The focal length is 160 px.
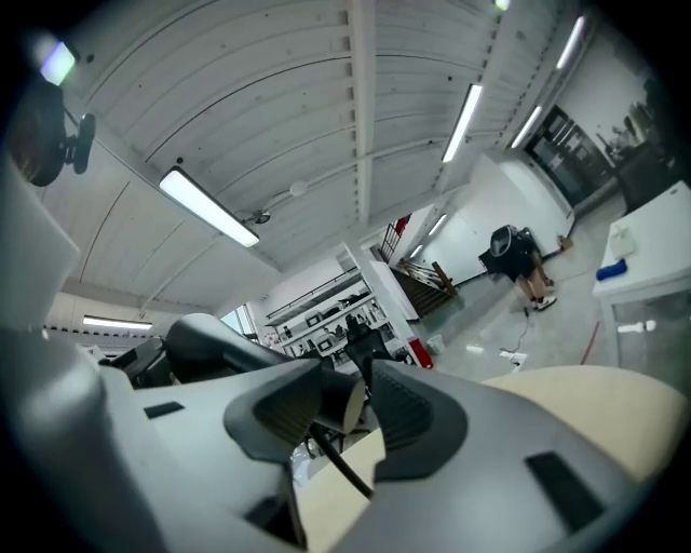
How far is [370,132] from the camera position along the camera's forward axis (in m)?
1.307

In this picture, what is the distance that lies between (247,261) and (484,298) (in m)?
4.682

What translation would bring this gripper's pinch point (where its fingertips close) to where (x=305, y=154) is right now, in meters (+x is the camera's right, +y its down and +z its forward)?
(-0.446, -1.384, 1.316)

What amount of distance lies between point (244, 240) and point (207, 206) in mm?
587

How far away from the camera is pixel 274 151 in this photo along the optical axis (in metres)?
1.229

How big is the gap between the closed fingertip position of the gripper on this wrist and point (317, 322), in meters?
2.476

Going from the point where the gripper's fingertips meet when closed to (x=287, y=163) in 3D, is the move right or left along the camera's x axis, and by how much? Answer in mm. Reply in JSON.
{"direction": "left", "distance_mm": 622}

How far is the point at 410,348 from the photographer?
209.1cm

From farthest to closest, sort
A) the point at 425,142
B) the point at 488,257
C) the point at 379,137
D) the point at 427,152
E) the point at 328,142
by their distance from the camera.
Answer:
the point at 488,257 → the point at 427,152 → the point at 425,142 → the point at 379,137 → the point at 328,142

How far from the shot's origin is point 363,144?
57.08 inches

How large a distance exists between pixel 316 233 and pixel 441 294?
4.233 meters

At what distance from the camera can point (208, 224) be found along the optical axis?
1178 millimetres

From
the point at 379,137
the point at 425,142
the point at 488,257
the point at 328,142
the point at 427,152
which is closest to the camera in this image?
the point at 328,142

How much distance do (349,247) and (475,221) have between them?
3663 mm

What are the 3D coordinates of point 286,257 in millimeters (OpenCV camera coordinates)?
(-1194, -462, 3019)

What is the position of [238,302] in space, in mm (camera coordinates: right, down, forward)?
(-2273, 448, 2961)

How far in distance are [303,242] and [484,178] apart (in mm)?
4385

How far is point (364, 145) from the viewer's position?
1450 mm

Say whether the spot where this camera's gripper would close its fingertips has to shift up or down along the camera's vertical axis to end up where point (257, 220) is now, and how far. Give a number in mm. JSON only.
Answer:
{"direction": "up", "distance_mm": 664}

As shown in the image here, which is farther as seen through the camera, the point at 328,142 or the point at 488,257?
the point at 488,257

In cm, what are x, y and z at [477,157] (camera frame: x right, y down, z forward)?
(295.2, -282.9, 254.4)

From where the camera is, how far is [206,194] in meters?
0.932

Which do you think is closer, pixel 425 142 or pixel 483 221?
pixel 425 142

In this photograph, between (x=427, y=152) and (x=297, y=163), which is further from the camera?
(x=427, y=152)

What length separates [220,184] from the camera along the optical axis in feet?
3.922

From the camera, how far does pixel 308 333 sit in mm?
2396

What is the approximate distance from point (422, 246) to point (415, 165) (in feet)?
13.158
